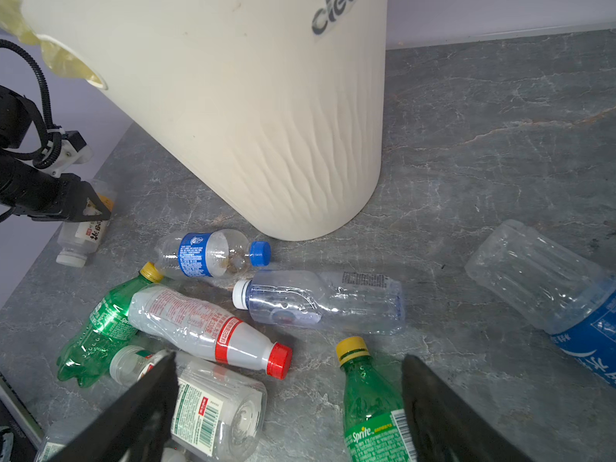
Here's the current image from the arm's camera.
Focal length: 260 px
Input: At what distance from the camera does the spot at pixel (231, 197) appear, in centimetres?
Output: 25.9 cm.
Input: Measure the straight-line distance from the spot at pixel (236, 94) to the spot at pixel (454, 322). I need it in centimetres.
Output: 27.0 cm.
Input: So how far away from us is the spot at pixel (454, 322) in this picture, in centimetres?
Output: 26.7 cm.
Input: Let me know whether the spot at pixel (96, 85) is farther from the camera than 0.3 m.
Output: Nope.
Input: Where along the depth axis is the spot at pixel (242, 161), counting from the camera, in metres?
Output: 0.198 m.
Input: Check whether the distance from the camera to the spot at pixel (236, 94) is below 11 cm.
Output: Nope.
